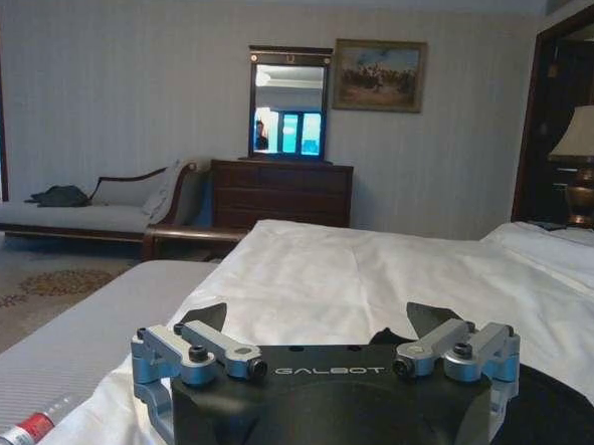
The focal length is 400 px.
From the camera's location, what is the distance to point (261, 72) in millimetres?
3511

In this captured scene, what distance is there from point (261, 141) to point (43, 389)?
303.0 centimetres

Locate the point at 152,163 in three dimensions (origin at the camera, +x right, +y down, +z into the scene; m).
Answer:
(-1.361, -0.558, 3.716)

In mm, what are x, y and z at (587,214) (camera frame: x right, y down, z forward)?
(1750, -49, 2370)

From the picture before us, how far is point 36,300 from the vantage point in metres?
2.359

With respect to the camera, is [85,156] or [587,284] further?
[85,156]

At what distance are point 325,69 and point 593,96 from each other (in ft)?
6.592

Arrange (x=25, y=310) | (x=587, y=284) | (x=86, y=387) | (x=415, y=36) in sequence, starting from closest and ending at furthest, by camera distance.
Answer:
(x=86, y=387) < (x=587, y=284) < (x=25, y=310) < (x=415, y=36)

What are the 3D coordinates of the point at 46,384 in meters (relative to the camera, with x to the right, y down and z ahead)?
(-0.523, 0.338, 0.822)

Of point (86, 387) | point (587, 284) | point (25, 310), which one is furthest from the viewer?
point (25, 310)

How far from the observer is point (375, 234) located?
1.682m

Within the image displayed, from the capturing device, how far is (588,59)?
3011mm

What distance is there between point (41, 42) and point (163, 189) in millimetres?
1906

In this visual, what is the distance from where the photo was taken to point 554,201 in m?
3.375

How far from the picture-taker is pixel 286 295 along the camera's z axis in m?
0.910

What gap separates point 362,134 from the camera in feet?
11.851

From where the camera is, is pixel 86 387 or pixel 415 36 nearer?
pixel 86 387

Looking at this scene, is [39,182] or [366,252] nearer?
[366,252]

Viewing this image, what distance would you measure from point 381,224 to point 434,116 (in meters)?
1.093

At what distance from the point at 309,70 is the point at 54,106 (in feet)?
7.858

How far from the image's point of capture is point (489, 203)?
366.7 cm

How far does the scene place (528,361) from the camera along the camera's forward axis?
676 mm

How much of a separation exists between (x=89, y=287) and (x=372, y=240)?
6.597ft
